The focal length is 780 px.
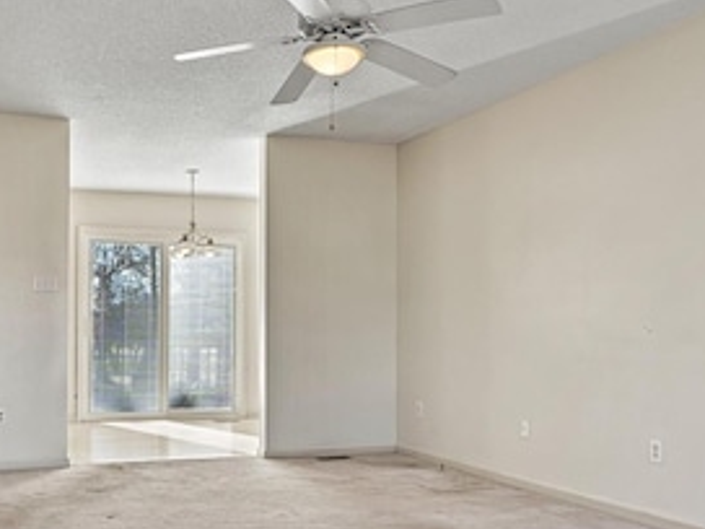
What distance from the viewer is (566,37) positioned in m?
4.47

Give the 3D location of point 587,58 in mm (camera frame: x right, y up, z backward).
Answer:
(1245, 1132, -4880)

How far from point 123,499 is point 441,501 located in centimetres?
186

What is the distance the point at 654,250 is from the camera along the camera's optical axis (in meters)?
4.50

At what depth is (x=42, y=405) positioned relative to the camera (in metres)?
5.16

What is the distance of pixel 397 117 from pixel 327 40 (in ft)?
8.74

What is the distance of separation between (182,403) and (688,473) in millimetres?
5399

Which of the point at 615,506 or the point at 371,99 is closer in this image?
the point at 615,506

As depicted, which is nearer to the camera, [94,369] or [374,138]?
[374,138]

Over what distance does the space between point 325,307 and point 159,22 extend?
10.0 feet

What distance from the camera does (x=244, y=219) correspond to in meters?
8.80

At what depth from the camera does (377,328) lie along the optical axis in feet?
21.5

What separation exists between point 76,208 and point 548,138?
15.8ft

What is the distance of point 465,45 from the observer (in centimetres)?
445

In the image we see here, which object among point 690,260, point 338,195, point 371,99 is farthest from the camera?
point 338,195

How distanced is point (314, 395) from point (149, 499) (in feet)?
6.95

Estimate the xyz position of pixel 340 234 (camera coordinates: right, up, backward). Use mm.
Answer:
(-136, 227, -6467)

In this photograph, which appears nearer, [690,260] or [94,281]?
[690,260]

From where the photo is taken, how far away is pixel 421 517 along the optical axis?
4281 millimetres

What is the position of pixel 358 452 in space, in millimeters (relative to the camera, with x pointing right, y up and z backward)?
(21, -1517, -6356)

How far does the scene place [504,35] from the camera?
4.34 m

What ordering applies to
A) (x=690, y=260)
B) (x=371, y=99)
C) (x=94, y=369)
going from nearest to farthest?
(x=690, y=260) → (x=371, y=99) → (x=94, y=369)

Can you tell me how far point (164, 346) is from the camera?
8287 mm
